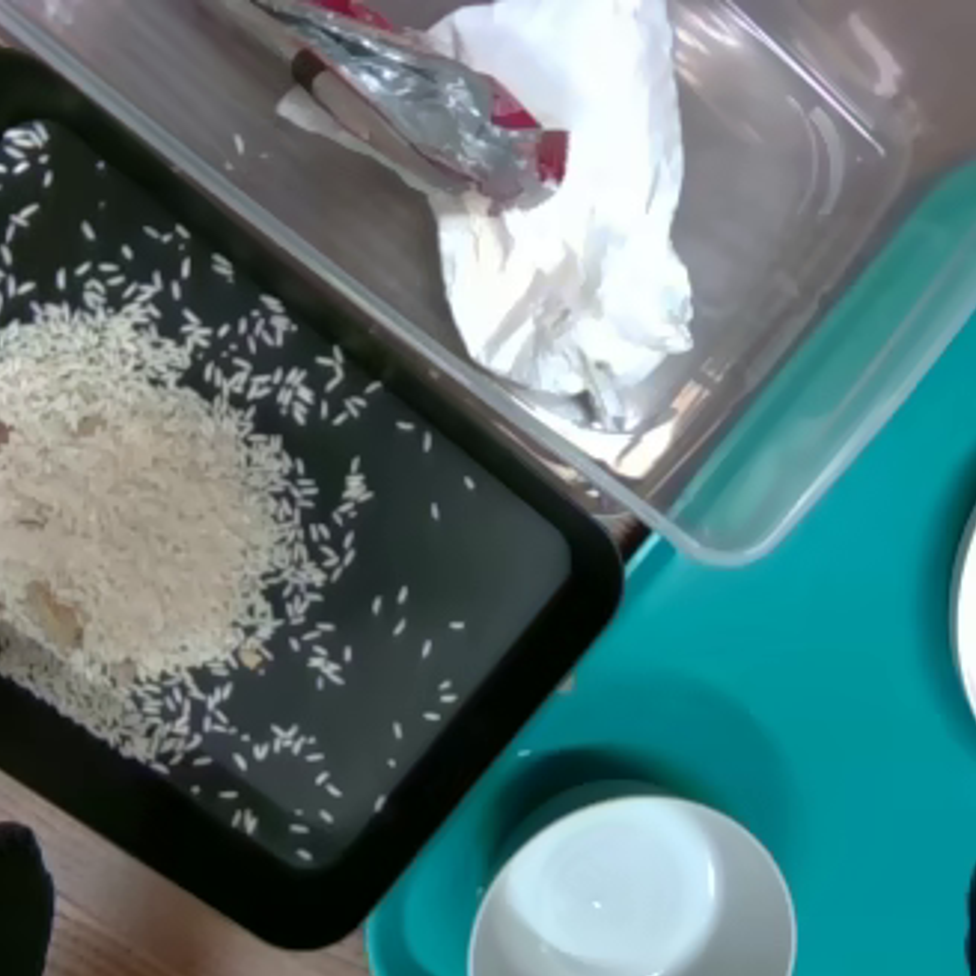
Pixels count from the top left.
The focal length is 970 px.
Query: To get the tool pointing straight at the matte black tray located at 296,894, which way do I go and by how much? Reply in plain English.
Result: You'd go 8.4 cm left and 21.4 cm down.
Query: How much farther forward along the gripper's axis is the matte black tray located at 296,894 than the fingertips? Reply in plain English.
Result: Still 20.2 cm.
